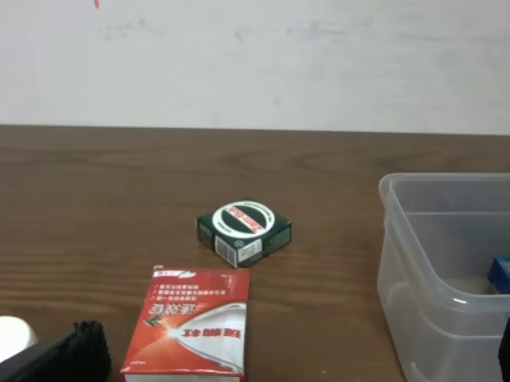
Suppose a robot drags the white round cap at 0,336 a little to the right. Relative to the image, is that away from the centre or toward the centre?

toward the centre

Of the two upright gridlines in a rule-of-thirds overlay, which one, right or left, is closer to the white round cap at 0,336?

left

